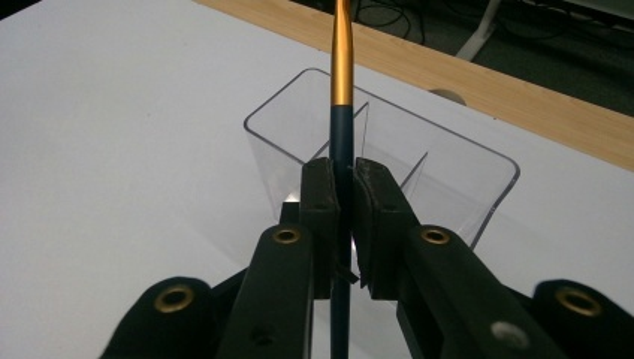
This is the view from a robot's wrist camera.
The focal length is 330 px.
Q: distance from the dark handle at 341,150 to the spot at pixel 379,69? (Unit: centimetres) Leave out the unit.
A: 32.5
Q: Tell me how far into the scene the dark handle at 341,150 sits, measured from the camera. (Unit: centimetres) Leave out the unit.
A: 9.0
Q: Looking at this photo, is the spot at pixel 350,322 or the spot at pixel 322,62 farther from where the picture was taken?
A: spot at pixel 322,62
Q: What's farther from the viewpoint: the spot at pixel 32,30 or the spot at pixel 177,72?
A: spot at pixel 32,30
